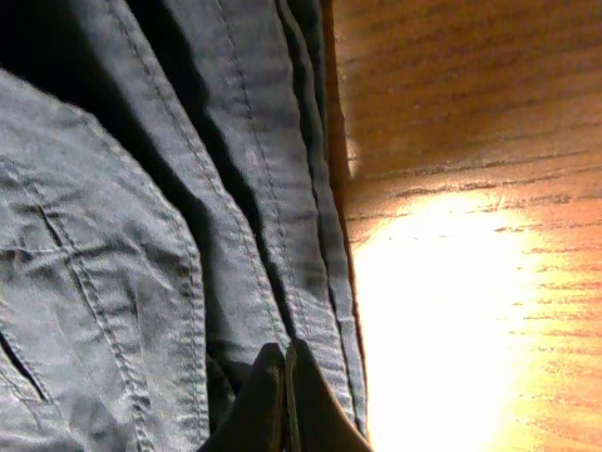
Measured from the camera, the spot at pixel x=178, y=28 is eight centimetres away.
The estimated distance from the spot at pixel x=509, y=237 to the spot at pixel x=178, y=28 is eight centimetres.
The depth at the spot at pixel x=596, y=226 is eight centimetres.
By my estimate, the spot at pixel x=478, y=289 is ten centimetres from the camera.
The range from the camera to the spot at pixel x=508, y=294 is ten centimetres.
From the viewpoint of this photo, the spot at pixel x=248, y=275 is eleven centimetres away.
A straight line from the spot at pixel x=596, y=226 to the spot at pixel x=252, y=173 would be seven centimetres long.
